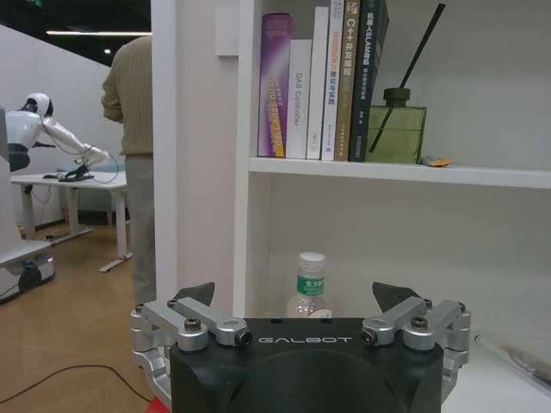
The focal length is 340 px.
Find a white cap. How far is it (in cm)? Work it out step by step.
Location: (312, 261)
Edge pixels: (300, 261), (325, 261)
Apparent span = 325 - 300 = 25 px
Actual span ≈ 3.7 cm
Distance = focal length × actual span / apparent span = 340 × 3.7 / 25 = 50.3 cm
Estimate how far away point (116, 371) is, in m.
1.623
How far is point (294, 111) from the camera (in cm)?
49.6
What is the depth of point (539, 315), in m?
0.683
